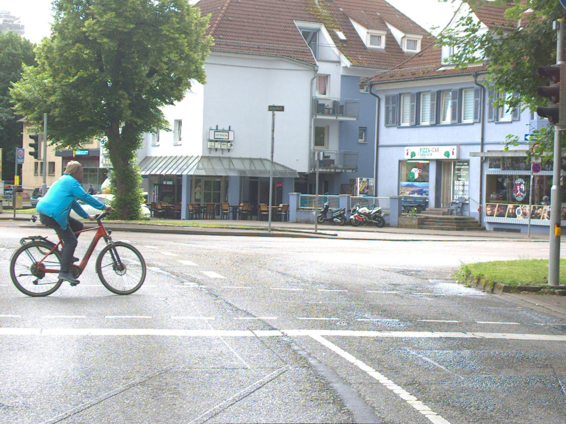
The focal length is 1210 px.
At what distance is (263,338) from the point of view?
11994 mm

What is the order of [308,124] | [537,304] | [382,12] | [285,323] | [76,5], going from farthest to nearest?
[382,12]
[308,124]
[76,5]
[537,304]
[285,323]

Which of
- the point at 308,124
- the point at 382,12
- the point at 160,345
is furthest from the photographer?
the point at 382,12

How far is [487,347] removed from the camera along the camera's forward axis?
11.8 m

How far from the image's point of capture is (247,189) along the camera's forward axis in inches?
2545

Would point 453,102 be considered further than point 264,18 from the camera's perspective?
No

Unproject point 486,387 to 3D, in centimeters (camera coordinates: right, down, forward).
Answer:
(157, 135, 933)

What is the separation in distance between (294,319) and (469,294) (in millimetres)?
5156

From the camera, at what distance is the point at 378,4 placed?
7339 cm

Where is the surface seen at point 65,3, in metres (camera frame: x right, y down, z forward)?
(-7.55, -7.21, 42.17)

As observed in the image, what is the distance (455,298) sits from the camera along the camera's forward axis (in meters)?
17.7

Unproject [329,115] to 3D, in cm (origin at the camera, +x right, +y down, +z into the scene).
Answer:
(252, -524, 6577)

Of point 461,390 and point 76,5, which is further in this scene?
point 76,5

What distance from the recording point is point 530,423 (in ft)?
26.2

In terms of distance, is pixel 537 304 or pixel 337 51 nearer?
pixel 537 304

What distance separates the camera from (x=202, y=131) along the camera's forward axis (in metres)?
64.6

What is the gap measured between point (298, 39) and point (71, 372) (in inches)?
2298

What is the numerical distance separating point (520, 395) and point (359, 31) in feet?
204

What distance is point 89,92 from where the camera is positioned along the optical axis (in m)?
45.2

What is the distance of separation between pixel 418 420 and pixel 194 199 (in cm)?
5765

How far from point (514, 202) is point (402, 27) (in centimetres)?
1909

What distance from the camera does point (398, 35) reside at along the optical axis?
231 feet

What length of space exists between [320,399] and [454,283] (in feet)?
41.4
